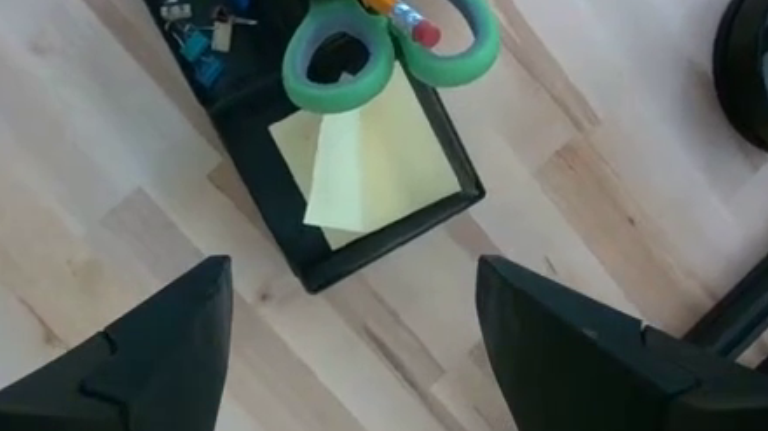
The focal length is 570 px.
> Should the jaws be shifted right to match up with the organizer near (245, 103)?
No.
> Align with the orange pencil: left or right?
right
> would 41 cm of forward travel leave the gripper short of the organizer
No.
> Could you estimate how far the orange pencil is from the camera, in centimeters? Roughly is fine.
19
> Before grasping, in my camera's picture, do I need to go up or down to point straight at the orange pencil?
up
